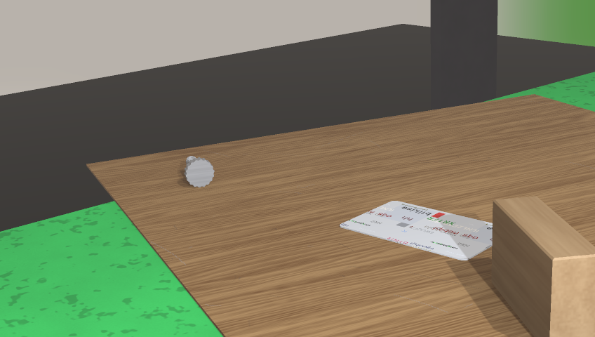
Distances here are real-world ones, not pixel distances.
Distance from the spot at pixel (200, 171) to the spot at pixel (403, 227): 6.1 inches
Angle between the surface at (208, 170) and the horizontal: 90 deg
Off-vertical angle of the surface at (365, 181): 90 deg
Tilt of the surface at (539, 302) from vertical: 0 deg
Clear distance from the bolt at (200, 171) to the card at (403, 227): 4.6 inches
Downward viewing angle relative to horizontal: 17 deg
